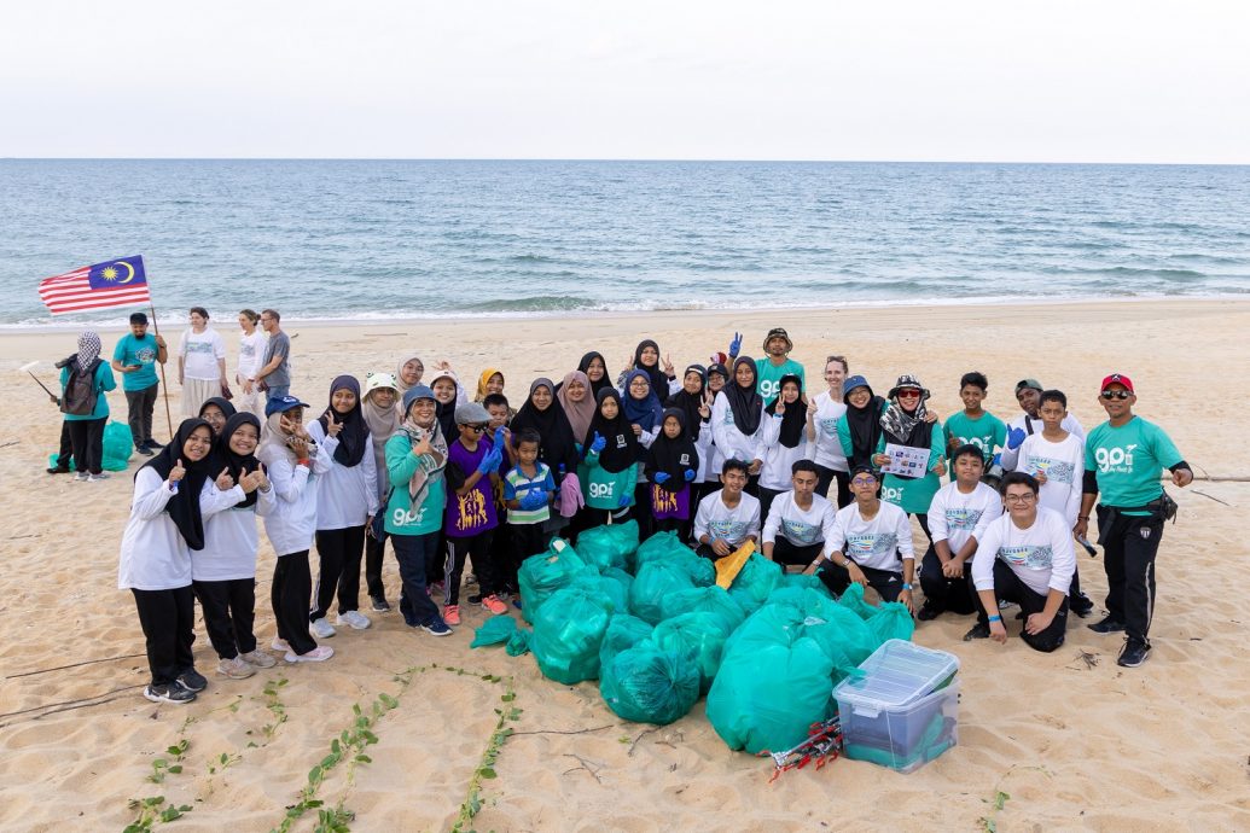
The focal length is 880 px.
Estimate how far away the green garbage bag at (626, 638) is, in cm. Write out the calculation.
Edges: (600, 662), (653, 625)
Real span ≈ 34.9 cm
Apparent span = √((653 − 600)² + (662 − 625)²) = 65 px
Distance from the camera = focal length × real span ÷ apparent span = 880 × 34.9 ÷ 65 = 472.5 cm
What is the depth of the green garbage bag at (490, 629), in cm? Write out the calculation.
Edges: (473, 634), (517, 629)
Real span ≈ 27.3 cm
Apparent span = √((517 − 473)² + (634 − 629)²) = 44 px
Distance from the camera = focal length × real span ÷ apparent span = 880 × 27.3 ÷ 44 = 546.0 cm
